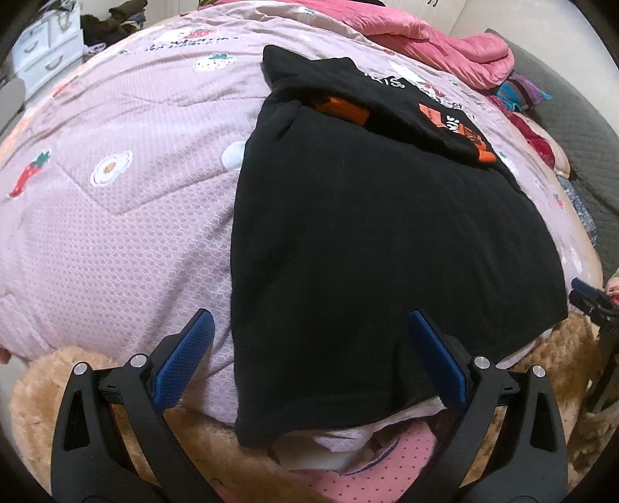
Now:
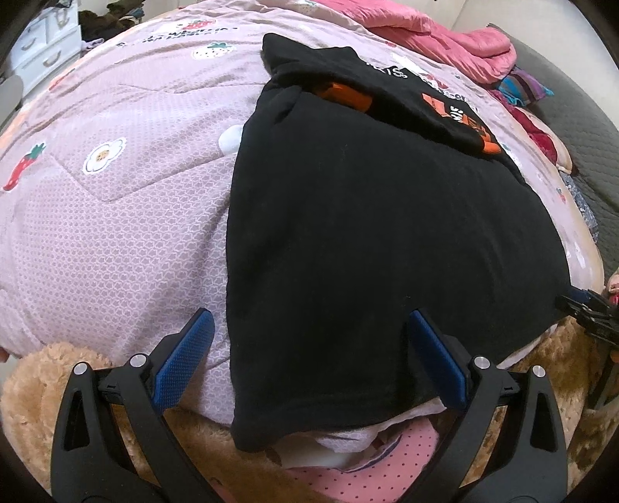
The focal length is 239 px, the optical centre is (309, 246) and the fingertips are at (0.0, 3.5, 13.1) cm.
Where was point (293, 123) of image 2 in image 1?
[294, 137]
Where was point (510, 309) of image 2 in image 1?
[506, 313]
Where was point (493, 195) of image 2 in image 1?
[488, 204]
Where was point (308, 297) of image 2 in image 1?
[307, 305]
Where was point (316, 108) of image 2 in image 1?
[315, 122]
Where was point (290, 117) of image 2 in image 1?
[291, 131]
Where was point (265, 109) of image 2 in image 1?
[267, 124]
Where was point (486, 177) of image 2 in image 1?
[482, 185]
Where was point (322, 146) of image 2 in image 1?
[320, 161]
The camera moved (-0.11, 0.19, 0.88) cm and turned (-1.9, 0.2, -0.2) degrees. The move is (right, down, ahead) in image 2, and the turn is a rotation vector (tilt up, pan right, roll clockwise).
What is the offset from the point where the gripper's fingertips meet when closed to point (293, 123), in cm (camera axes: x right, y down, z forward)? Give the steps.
In image 1: (294, 137)
Lens distortion: too large to triangulate
Depth by eye ≈ 14.2 cm
Right of the camera ≈ -1.0 cm
Down from the camera ≈ -8.1 cm
From the fingertips = (right, down, depth) − fingertips = (-1.0, -8.1, 14.2) − (0.0, 3.5, 13.1) = (-1.0, -11.6, 1.1) cm
Between the fingers? no
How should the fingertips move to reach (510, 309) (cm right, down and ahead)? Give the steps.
In image 1: (506, 313)
Lens distortion: too large to triangulate
Depth by eye ≈ 13.7 cm
Right of the camera ≈ 16.3 cm
Down from the camera ≈ 5.2 cm
From the fingertips = (right, down, depth) − fingertips = (16.3, 5.2, 13.7) − (0.0, 3.5, 13.1) = (16.3, 1.7, 0.6) cm
Between the fingers? no
